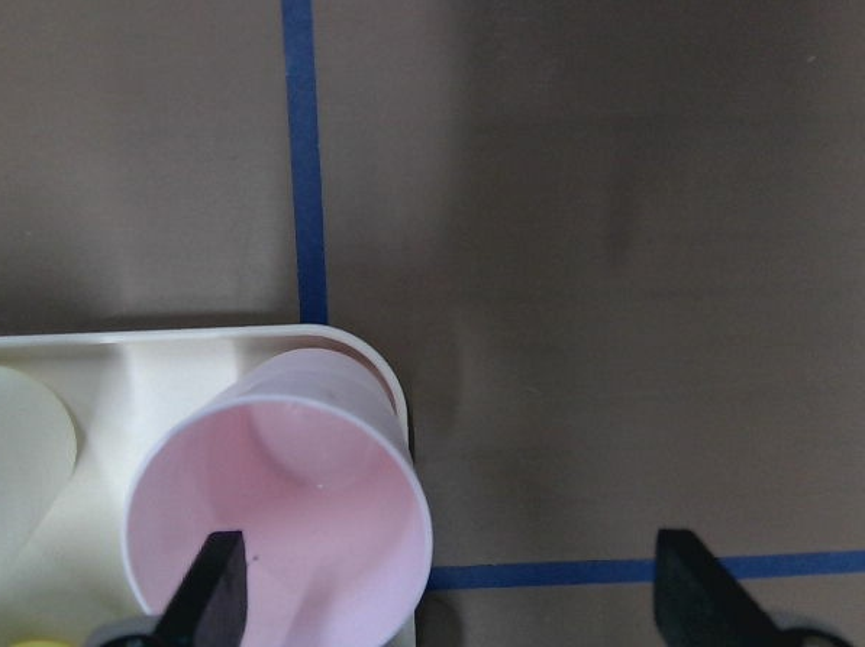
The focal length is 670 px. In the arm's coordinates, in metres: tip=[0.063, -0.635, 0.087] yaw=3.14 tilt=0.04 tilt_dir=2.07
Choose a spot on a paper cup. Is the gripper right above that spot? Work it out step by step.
Paper cup: pixel (296, 459)
Going straight down, the gripper lands at: (435, 420)
Offset right in the image ≈ -0.052 m
Offset up in the image ≈ -0.013 m
Image right, in the arm's axes = (cos(yaw), sin(yaw)) = (cos(3.14), sin(3.14)) = (-1.000, 0.002)
Image up, in the arm's axes = (-sin(yaw), cos(yaw)) = (-0.002, -1.000)
Move = offset right · image right + offset up · image up = -0.052 · (-1.000, 0.002) + (-0.013) · (-0.002, -1.000) = (0.052, 0.013) m
Goal = tip + move = (0.063, -0.635) + (0.052, 0.013) = (0.115, -0.622) m
Length of the move = √(0.052² + 0.013²) = 0.054 m
Lined up (within 0.02 m)? 0.054 ≥ 0.02, so no
